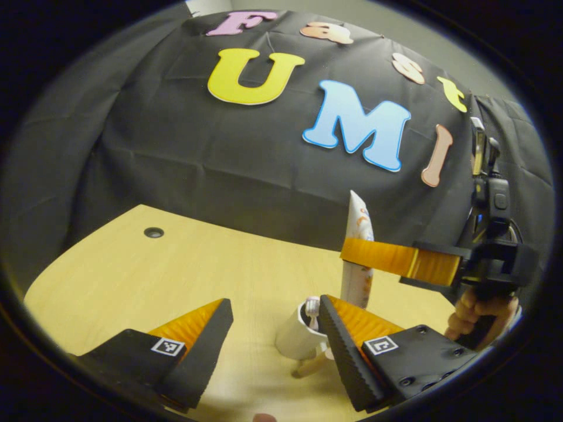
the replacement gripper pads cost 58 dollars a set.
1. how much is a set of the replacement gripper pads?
a set costs 58 dollars.
2. Estimate depth: the spot at pixel x=242, y=339. Measure in m. Roughly is fine.
It's roughly 0.22m from the lens.
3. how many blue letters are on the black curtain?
just one
4. Tell me: the cup at x=298, y=337 or the spot at pixel x=332, y=218, which is nearer the camera?
The cup at x=298, y=337, by the look of it.
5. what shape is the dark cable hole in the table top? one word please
round
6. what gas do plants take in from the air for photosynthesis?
carbon dioxide
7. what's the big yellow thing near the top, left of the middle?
a letter u
8. How far does the camera sit from the spot at pixel x=236, y=170, in m? Roughly is fine.
The depth is 0.58m.
